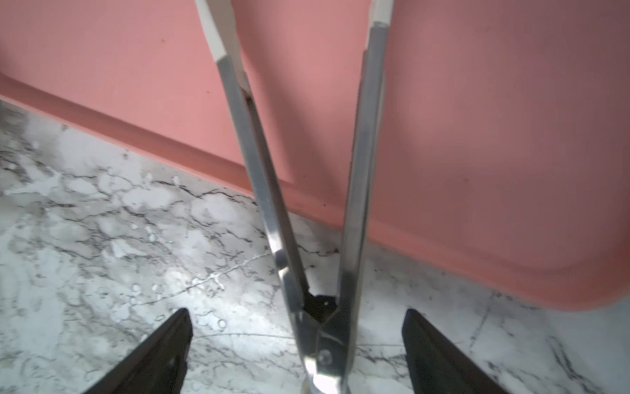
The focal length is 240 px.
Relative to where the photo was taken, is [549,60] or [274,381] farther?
[274,381]

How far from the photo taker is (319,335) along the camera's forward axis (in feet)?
0.29

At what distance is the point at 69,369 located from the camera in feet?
0.48

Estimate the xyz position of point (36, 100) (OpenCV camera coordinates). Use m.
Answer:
(-0.171, -0.056, 0.130)

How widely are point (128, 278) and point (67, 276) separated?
4.6cm

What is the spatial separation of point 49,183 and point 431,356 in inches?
8.97

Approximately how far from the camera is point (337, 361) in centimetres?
9.1

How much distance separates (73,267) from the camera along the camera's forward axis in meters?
0.14

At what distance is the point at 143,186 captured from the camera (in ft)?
0.45

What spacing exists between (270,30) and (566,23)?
0.14 m

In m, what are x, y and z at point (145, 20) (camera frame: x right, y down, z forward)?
(-0.099, -0.096, 0.127)

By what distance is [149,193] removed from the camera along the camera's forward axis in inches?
5.36

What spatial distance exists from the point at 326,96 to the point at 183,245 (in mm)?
115

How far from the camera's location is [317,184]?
0.12 meters

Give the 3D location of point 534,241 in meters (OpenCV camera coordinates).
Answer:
(0.103, 0.020, 0.120)

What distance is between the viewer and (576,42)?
0.370ft

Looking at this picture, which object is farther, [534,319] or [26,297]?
[26,297]

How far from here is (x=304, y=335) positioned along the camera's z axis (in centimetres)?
9.2

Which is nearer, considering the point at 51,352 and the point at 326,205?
the point at 326,205

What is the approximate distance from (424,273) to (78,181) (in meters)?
0.21
